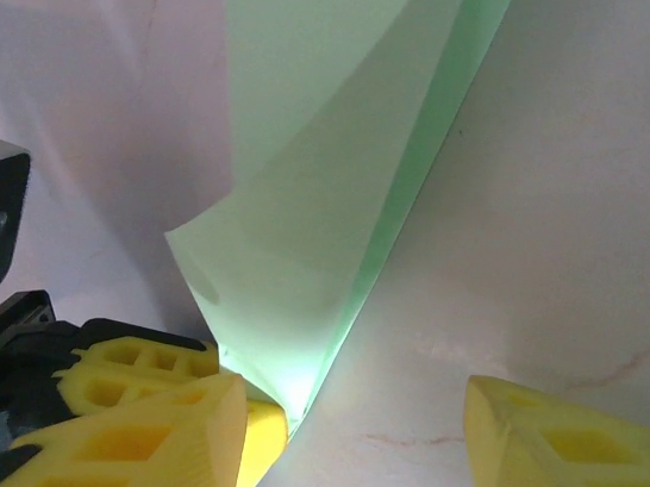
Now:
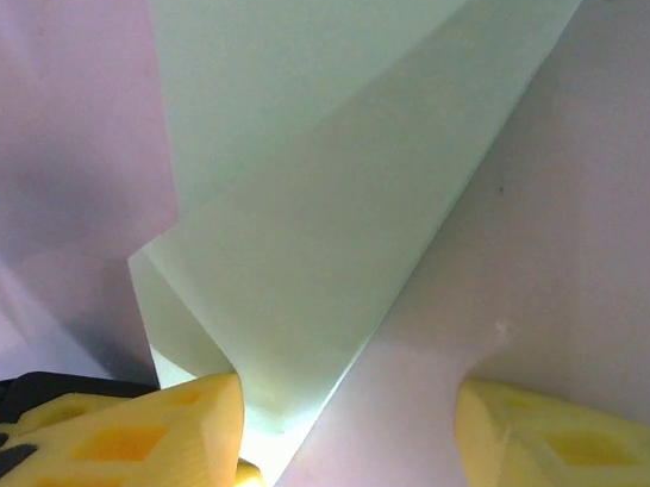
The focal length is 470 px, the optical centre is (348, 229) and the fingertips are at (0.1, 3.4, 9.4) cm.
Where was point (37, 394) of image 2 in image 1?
[102, 334]
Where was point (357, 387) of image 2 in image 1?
[370, 326]
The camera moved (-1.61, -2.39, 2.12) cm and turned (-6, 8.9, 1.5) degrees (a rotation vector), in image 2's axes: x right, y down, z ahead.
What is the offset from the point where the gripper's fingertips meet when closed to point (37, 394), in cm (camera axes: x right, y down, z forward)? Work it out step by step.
Same point in image 1: (102, 334)
Lens distortion: small
Without the rotation = (102, 334) rotated by (6, -8.9, -1.5) degrees = (9, 299)
Shift in y = 299 - 394 = -95 px
Pixels from centre = 299 - 229 = 70 px
Depth = (focal length * move down - pixels from centre * move ahead) / shift = (470 * (-2.39) - 70 * 2.12) / (-95) = (-1123.3 - 148.4) / (-95) = -1271.7 / (-95) = 13.4 cm
Right of the camera ≈ -9.0 cm
Down from the camera ≈ 4.8 cm
From the fingertips = (right, down, depth) - fingertips = (-9.0, 4.8, 13.4) - (0.1, 3.4, 9.4) = (-9.1, 1.4, 4.0) cm
Between the fingers? no
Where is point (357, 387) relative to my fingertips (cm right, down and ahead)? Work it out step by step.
Same point in image 1: (370, 326)
Lens distortion: small
Without the rotation = (370, 326) rotated by (6, -8.9, -1.5) degrees = (299, 276)
Shift in y = 276 - 387 = -111 px
Pixels from centre = 276 - 229 = 47 px
Depth = (focal length * move down - pixels from centre * move ahead) / shift = (470 * (-2.39) - 47 * 2.12) / (-111) = (-1123.3 - 99.64) / (-111) = -1222.94 / (-111) = 11.0 cm
Right of the camera = (x - centre x) * depth / focal length = (357 - 348) * 11.0 / 470 = 0.2 cm
Down from the camera = (y - centre y) * depth / focal length = (387 - 229) * 11.0 / 470 = 3.7 cm
From the fingertips = (right, down, depth) - fingertips = (0.2, 3.7, 11.0) - (0.1, 3.4, 9.4) = (0.1, 0.3, 1.6) cm
Between the fingers? maybe
